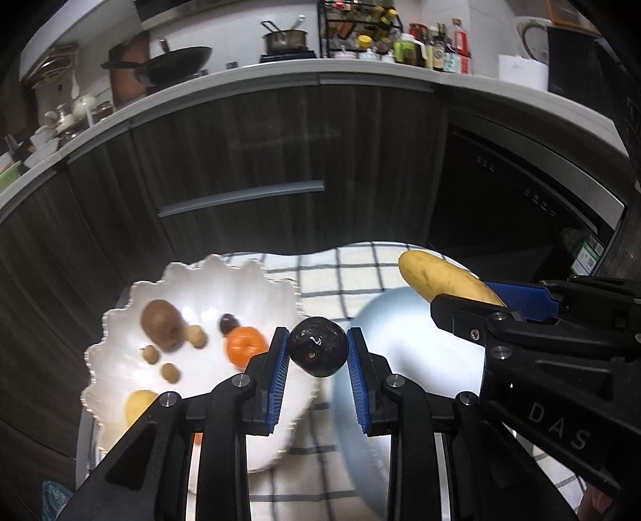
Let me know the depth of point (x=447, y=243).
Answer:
Looks like 78.0 cm.
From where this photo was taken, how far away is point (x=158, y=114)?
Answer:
50.3 cm from the camera.
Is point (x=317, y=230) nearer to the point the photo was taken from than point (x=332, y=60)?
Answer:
no
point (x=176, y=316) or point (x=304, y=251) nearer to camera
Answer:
That would be point (x=176, y=316).
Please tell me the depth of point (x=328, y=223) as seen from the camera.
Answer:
Estimated at 86.5 cm.
